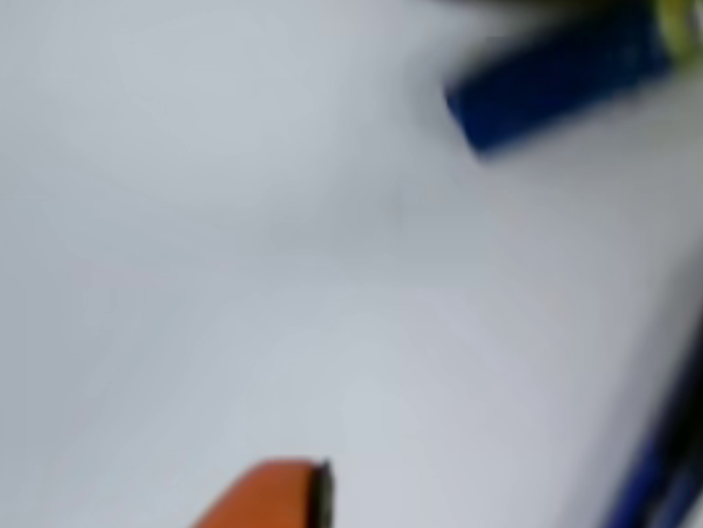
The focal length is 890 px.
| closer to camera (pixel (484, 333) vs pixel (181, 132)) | Pixel (484, 333). |
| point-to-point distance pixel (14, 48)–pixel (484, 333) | 4.5 in. |
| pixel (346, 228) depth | 6.4 in. |
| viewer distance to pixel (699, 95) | 6.0 in. |
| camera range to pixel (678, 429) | 5.2 in. |
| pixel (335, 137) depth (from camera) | 6.6 in. |
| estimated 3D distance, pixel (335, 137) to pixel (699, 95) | 2.6 in. |
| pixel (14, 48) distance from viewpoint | 7.5 in. |
